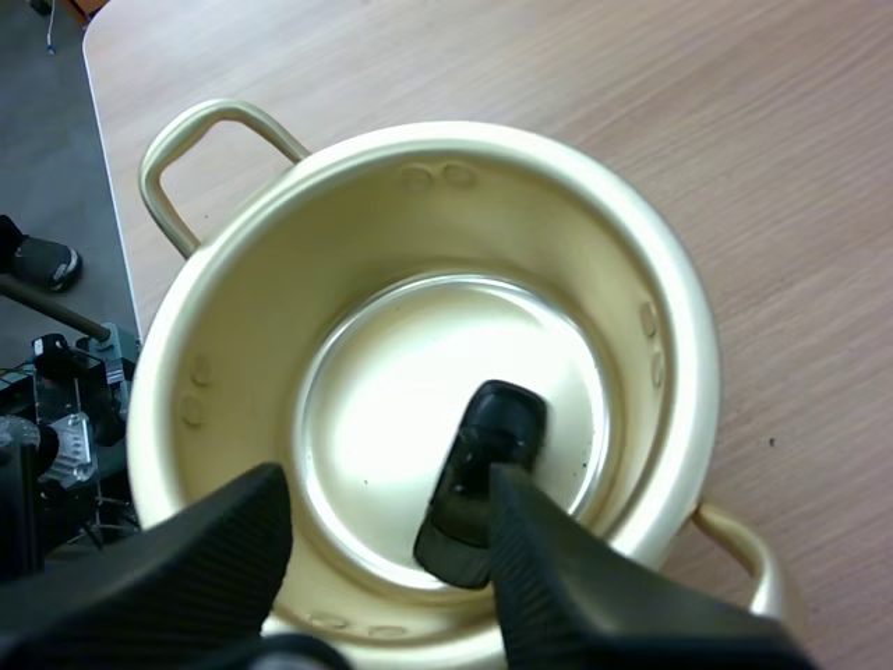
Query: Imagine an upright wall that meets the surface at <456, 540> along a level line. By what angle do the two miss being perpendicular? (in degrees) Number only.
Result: 25
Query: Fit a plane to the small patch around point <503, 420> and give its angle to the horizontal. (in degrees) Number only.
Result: 19
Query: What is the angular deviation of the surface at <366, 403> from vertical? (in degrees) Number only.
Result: 86
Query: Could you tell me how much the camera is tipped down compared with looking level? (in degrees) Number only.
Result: 63
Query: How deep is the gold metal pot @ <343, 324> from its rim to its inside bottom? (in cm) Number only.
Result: 6.8
